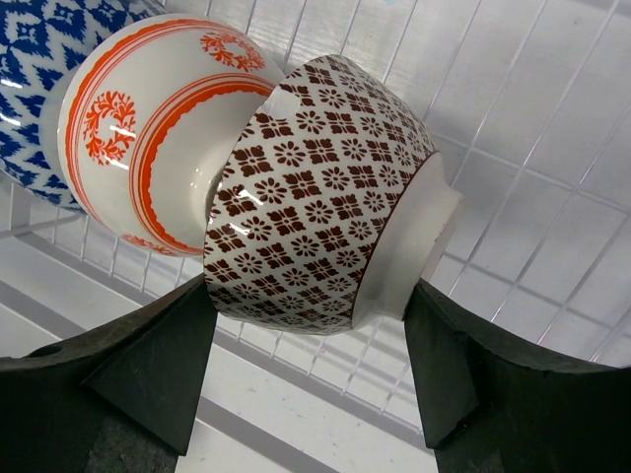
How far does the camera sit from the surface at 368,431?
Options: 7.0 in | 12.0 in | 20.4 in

12.0 in

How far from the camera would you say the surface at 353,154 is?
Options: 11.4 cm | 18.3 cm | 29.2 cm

11.4 cm

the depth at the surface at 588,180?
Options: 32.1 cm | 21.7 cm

21.7 cm

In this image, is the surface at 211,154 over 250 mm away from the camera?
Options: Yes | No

No

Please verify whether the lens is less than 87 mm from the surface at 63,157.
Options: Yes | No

No

